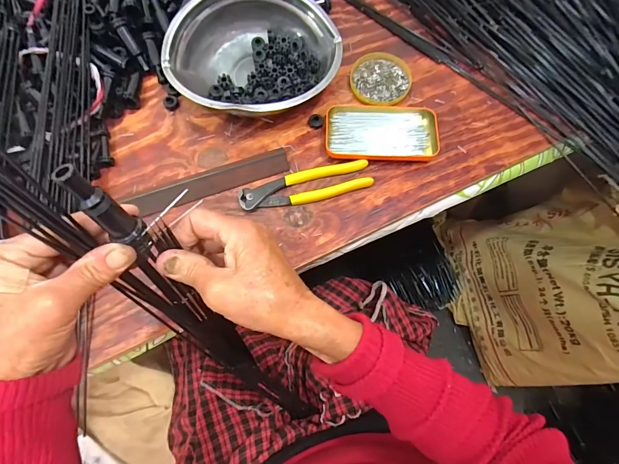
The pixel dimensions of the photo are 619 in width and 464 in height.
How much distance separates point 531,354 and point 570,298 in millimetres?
227

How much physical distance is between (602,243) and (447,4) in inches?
26.56

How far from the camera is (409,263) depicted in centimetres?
103.7

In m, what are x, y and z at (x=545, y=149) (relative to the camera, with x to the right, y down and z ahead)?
(0.326, -0.114, 0.492)

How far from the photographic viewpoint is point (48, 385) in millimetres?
238

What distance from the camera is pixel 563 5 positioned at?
498 mm

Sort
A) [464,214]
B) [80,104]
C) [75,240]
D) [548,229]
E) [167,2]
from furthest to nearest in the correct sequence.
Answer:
[464,214] → [548,229] → [167,2] → [80,104] → [75,240]

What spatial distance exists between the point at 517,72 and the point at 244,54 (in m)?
0.392

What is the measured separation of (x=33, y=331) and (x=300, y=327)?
0.161 metres

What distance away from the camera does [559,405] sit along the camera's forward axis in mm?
1056

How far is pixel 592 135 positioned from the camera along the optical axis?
49.4 centimetres

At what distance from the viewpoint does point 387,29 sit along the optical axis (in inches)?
21.65

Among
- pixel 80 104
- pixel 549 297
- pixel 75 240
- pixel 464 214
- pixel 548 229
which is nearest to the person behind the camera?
pixel 75 240

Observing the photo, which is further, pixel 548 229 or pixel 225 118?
pixel 548 229

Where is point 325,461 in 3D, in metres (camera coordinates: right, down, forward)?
(0.018, 0.262, 0.407)

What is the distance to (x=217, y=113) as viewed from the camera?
1.619ft

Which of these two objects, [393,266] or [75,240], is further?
[393,266]

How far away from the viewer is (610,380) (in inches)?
30.24

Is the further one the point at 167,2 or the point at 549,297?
the point at 549,297

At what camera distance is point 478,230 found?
1.038 meters

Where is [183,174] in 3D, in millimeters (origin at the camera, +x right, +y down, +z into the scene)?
(-162, -74, 466)

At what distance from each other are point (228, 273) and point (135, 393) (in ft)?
2.158

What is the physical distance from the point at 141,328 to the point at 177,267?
0.572 feet
